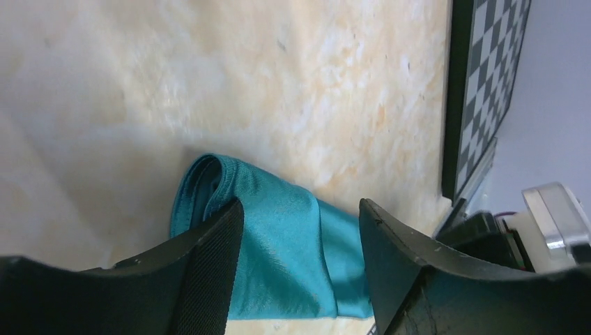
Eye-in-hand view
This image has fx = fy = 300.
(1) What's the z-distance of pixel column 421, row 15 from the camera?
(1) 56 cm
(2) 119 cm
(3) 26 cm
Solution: (3) 26 cm
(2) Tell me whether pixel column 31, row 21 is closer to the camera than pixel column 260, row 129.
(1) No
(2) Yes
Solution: (2) Yes
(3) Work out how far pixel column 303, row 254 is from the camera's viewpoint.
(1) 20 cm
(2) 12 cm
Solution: (1) 20 cm
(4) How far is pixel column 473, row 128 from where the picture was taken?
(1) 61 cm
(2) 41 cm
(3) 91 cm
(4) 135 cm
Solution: (2) 41 cm
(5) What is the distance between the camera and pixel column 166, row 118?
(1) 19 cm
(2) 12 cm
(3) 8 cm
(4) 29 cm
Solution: (2) 12 cm
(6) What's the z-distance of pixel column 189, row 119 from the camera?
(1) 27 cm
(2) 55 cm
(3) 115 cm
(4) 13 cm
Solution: (4) 13 cm
